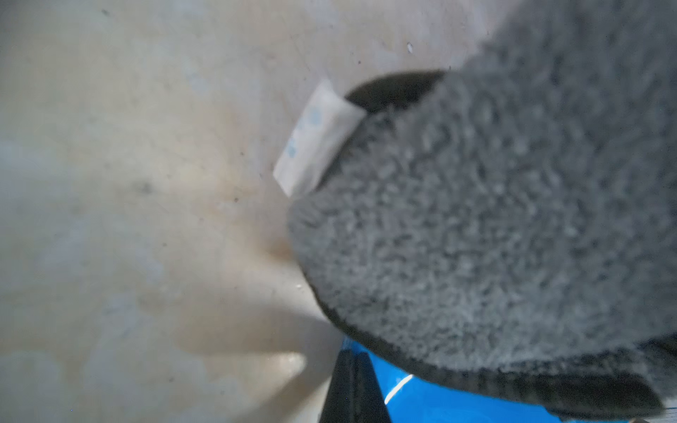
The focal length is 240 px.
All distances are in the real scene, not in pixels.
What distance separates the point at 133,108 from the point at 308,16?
0.204 ft

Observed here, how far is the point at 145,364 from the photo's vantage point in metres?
0.063

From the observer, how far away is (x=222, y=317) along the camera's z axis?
73mm

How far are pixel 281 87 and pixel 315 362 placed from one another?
94mm

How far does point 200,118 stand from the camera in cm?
6.7

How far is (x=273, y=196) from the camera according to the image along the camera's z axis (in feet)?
0.261

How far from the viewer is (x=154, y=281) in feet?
0.207

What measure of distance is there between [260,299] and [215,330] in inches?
0.58

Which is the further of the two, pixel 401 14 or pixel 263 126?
pixel 401 14

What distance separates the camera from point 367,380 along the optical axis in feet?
0.244

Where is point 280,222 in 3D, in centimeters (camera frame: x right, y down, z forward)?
(-2.2, 0.1, 8.1)

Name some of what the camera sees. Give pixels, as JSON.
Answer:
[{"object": "small white tag", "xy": [316, 139]}]

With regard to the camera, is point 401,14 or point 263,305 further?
point 401,14

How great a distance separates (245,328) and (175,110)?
6.3cm

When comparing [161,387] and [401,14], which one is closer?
[161,387]

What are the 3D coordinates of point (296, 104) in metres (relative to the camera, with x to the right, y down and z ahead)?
(-0.017, -0.037, 0.082)

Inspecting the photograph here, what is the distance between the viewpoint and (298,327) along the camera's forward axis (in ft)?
0.284

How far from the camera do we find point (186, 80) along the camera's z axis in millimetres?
65
